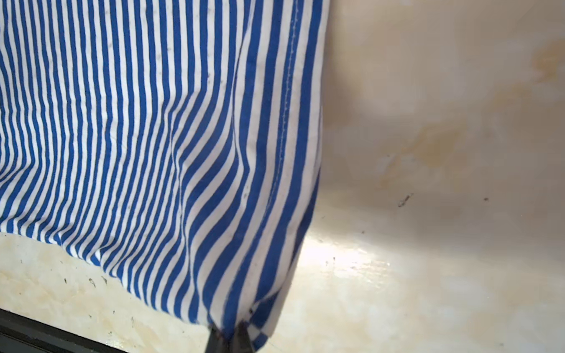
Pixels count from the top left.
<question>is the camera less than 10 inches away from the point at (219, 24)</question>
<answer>Yes</answer>
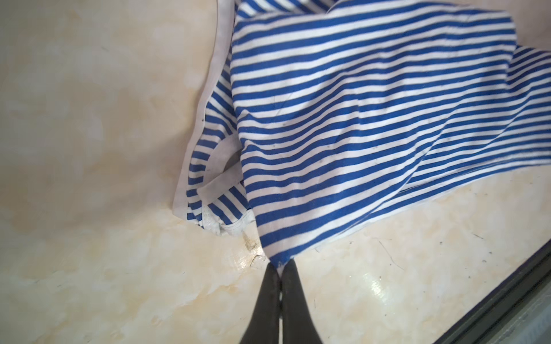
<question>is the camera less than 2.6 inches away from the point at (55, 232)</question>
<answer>No</answer>
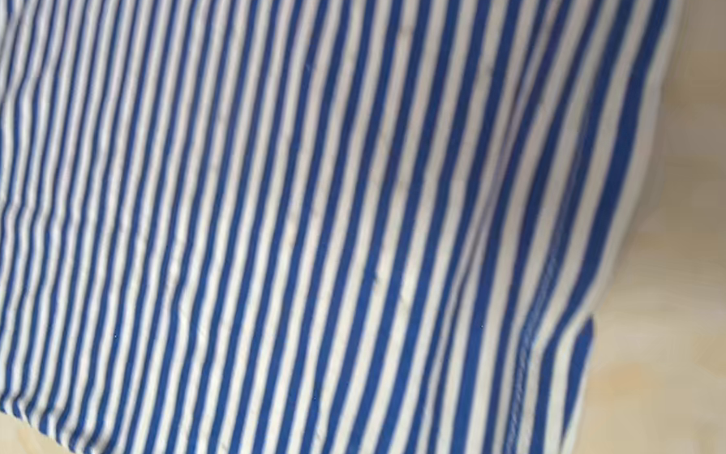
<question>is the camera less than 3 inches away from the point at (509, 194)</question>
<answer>No</answer>
